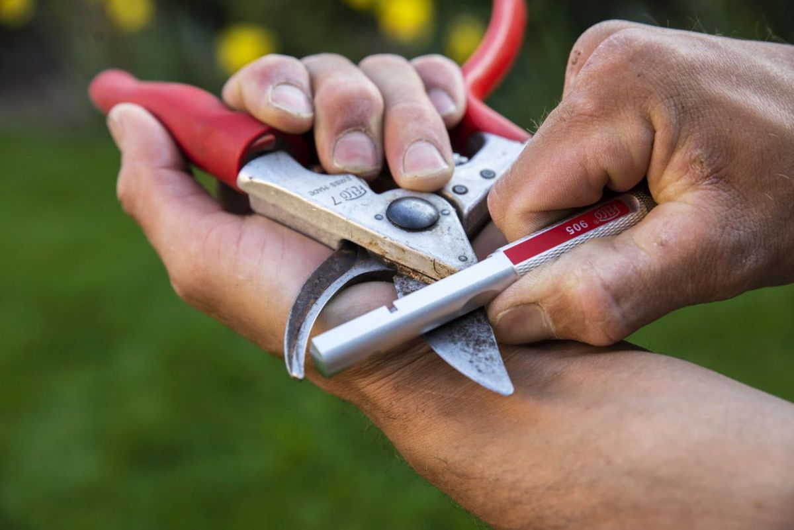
<question>How much is the width of the red label on sharpener? Answer in cm. Answer in JSON.</question>
<answer>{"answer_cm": 0.6}</answer>
<question>How much is the width of the red plastic grip located at 190,120? Answer in cm. Answer in JSON.</question>
<answer>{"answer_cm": 2.3}</answer>
<question>How far would I have to move to get from the curved hook blade located at 322,292 to the red plastic grip located at 190,120 in a straight line? Answer in cm. Answer in JSON.</question>
<answer>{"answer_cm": 12.0}</answer>
